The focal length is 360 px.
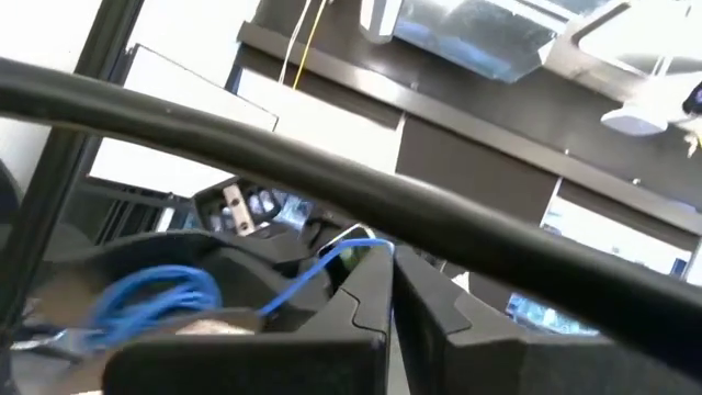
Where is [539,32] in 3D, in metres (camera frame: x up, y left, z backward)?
(1.035, -1.129, -2.186)

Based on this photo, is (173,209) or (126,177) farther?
(173,209)

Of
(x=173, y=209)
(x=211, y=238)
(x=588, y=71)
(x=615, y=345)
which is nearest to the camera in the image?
(x=615, y=345)

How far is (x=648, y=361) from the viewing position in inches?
1.39

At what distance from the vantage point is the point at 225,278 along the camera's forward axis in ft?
0.491

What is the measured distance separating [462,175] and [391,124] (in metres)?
0.804

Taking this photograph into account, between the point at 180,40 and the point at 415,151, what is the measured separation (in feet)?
7.090

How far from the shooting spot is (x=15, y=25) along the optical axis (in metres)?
2.011

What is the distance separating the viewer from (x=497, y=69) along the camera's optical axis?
2828 mm

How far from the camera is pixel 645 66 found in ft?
9.037

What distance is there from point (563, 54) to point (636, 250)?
1.986m

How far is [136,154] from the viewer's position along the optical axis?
2332 millimetres

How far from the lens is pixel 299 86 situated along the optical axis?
322.0 centimetres

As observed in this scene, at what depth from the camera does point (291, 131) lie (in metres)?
3.202

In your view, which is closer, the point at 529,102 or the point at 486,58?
the point at 486,58

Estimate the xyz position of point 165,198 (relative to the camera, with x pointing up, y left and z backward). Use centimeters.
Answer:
(0.5, 140.6, -257.2)

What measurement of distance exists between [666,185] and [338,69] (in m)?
3.225
